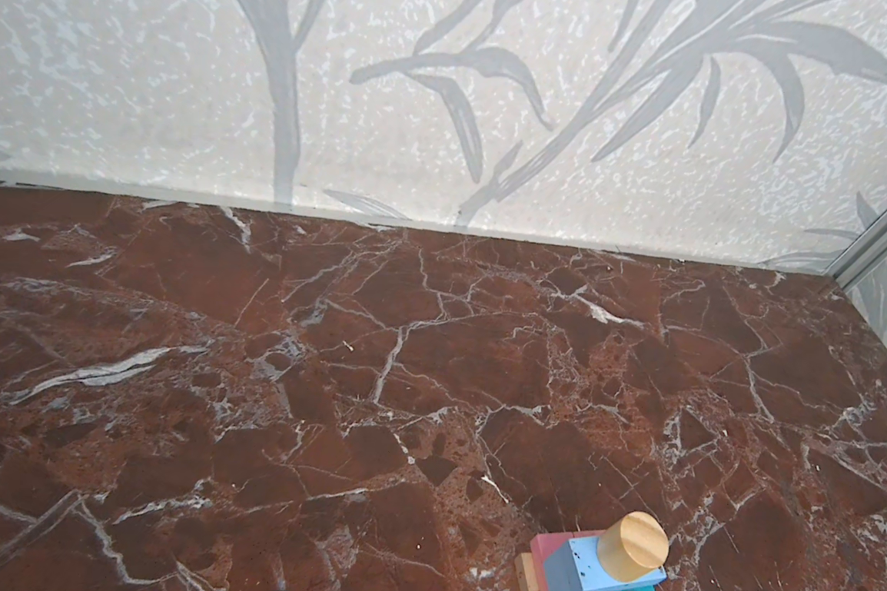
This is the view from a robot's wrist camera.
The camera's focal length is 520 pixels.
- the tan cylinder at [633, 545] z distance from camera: 29.5 centimeters
